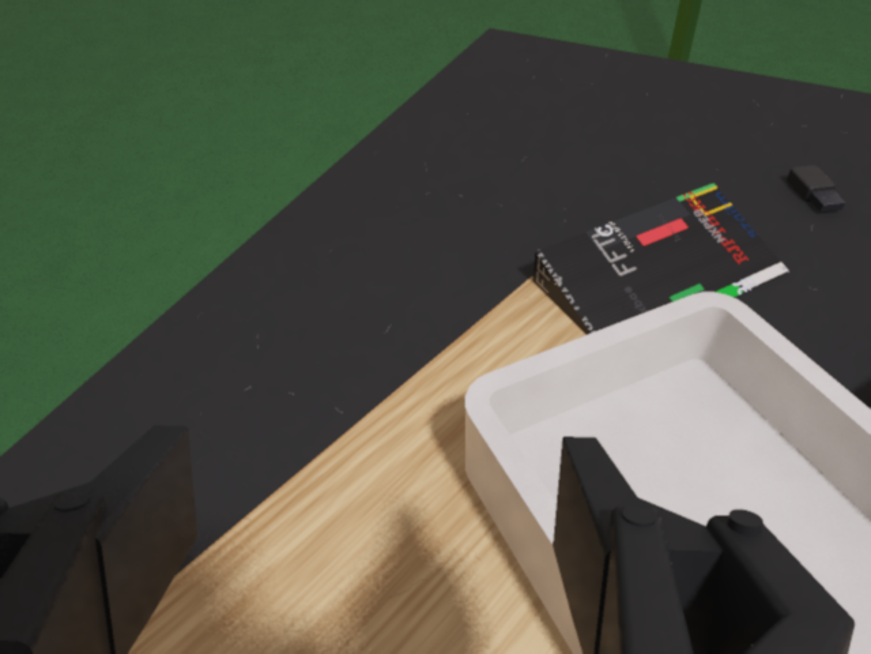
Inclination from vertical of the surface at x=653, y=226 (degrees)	72
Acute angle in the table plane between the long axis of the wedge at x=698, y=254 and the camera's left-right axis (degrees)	28
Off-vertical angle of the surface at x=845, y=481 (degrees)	0
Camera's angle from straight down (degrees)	46
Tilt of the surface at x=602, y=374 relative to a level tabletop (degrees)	90
